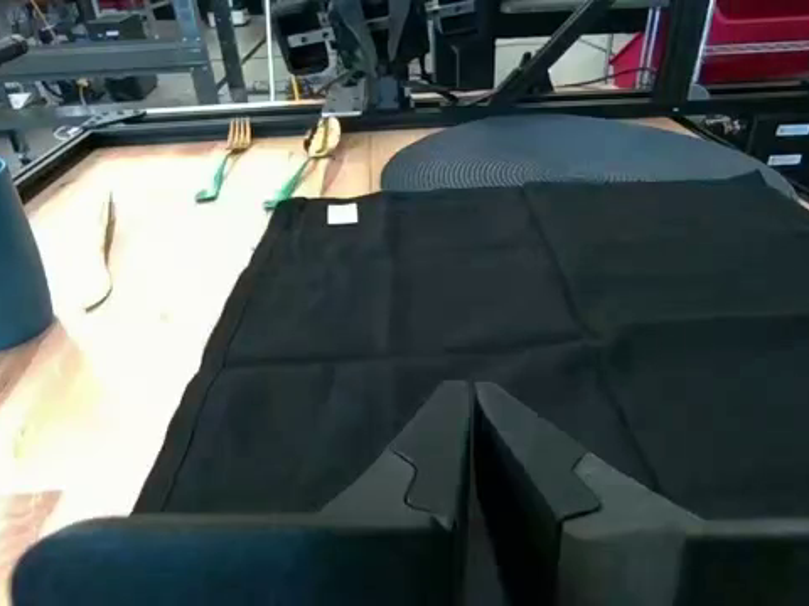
Prompt: aligned with the small white label @ (339, 211) within 30 millimeters? True or false?
Response: False

Prompt: tcp to the cloth @ (688, 318) along the approach axis, how far
Measure in millimeters.
Response: Roughly 194 millimeters

Prompt: Would a move to the left bring the gripper in line with the cloth @ (688, 318)? True or false?
Response: False

